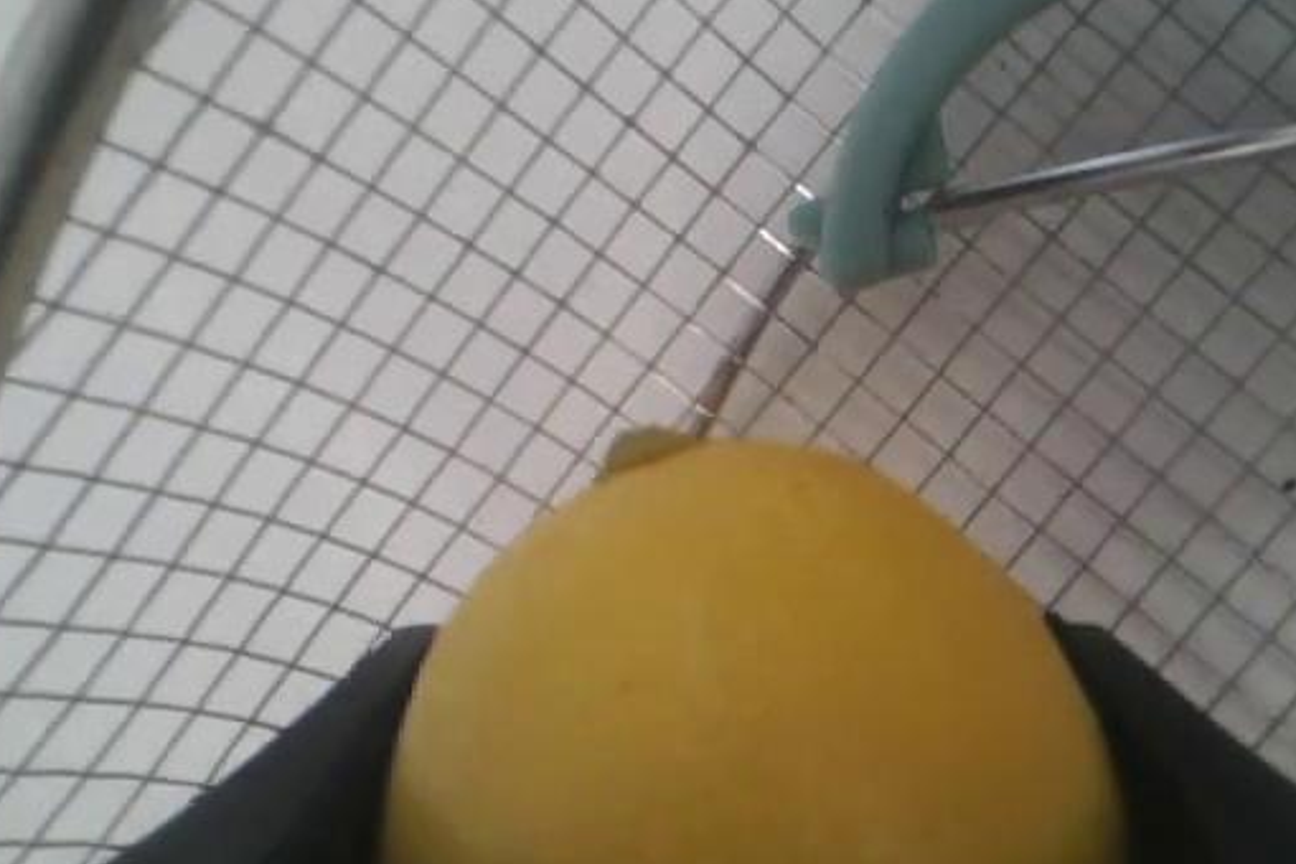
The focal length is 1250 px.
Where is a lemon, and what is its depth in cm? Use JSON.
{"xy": [750, 768], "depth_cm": 7.9}
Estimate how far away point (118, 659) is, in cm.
15.5
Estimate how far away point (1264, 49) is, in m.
0.130
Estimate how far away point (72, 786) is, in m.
0.157
